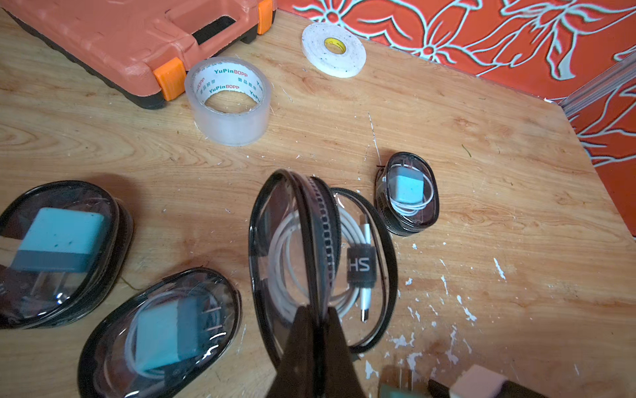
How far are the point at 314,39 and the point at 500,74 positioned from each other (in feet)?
1.587

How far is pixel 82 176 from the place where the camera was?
0.221 meters

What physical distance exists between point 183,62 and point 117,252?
7.89 inches

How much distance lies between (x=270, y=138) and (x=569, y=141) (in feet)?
2.275

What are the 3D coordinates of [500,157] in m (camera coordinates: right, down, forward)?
(0.342, -0.063, 0.425)

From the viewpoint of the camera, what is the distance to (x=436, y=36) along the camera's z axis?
48.2cm

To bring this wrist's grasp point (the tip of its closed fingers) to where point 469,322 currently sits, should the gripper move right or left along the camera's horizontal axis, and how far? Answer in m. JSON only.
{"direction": "right", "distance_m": 0.179}

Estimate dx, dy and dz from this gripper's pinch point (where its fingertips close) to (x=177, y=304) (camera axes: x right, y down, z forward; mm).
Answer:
(-114, 32, 80)

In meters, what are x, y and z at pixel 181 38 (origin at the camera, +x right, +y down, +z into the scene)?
(-0.159, -0.163, 0.251)

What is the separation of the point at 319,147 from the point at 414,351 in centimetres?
25.5

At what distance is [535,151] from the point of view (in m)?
0.467

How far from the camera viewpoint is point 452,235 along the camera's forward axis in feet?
1.043

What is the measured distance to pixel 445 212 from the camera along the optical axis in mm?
332

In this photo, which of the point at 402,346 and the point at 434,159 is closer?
the point at 402,346

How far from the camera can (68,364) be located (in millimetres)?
169

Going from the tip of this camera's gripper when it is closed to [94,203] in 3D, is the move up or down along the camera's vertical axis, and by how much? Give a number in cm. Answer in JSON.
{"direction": "up", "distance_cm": 4.2}

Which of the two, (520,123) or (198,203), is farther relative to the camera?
(520,123)

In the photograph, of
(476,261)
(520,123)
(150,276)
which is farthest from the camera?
(520,123)

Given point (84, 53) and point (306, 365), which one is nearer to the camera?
point (306, 365)

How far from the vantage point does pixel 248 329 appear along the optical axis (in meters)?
0.207

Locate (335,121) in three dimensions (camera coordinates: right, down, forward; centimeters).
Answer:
(2.2, -10.3, 34.6)

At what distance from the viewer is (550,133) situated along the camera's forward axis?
51.2cm

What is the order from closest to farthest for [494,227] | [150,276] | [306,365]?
[306,365] → [150,276] → [494,227]

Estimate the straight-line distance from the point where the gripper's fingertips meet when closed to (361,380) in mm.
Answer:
174

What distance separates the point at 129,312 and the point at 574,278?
57.6cm

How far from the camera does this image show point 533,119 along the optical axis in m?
0.519

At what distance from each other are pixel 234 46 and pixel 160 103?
0.505 feet
